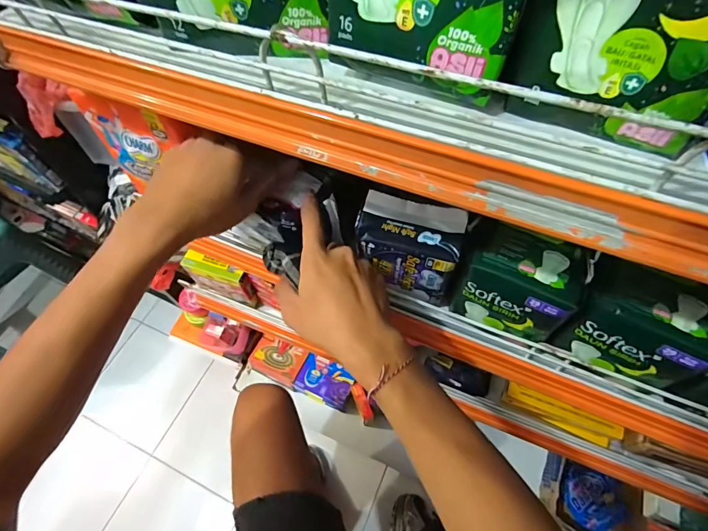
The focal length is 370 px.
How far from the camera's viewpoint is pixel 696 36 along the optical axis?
0.164 metres

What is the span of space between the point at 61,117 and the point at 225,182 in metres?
0.508

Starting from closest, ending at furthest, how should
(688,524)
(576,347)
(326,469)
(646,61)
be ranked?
1. (646,61)
2. (576,347)
3. (688,524)
4. (326,469)

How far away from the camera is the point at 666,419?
0.374 m

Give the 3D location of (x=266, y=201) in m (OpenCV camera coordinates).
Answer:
(-0.087, -0.064, 0.376)

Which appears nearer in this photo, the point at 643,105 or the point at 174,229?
the point at 643,105

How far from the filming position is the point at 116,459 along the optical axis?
39.68 inches

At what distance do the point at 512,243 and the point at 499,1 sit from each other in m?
0.206

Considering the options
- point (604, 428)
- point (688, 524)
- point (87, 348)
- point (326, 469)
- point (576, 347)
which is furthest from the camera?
point (326, 469)

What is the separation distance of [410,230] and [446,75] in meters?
0.169

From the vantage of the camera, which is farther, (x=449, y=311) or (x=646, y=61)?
(x=449, y=311)

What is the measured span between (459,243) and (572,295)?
10.3cm

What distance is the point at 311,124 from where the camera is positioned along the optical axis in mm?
257

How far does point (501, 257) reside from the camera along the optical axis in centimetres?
33.6

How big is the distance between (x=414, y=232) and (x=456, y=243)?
3.9 centimetres

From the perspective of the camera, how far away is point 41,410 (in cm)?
28.6

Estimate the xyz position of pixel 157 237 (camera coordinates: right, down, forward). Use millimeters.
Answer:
(-159, -22, 304)

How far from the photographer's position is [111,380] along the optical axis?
119.6 cm

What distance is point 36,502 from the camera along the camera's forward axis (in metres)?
0.914

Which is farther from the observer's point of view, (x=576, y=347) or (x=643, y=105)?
(x=576, y=347)

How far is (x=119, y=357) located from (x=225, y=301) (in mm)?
775

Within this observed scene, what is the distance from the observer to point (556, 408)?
1.617ft

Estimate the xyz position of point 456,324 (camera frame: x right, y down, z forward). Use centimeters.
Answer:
(11.6, 6.6, 42.3)
